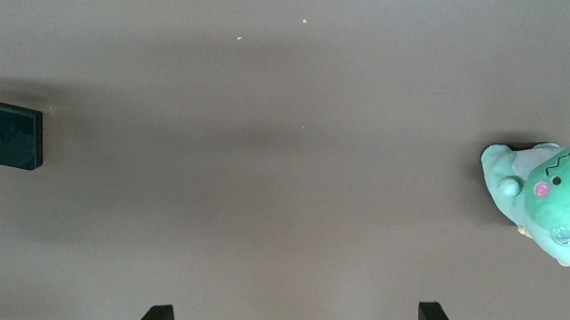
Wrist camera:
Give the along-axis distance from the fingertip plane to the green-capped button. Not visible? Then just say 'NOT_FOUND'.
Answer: NOT_FOUND
Do you have the plush dinosaur in sight? Answer yes or no.
Answer: Yes.
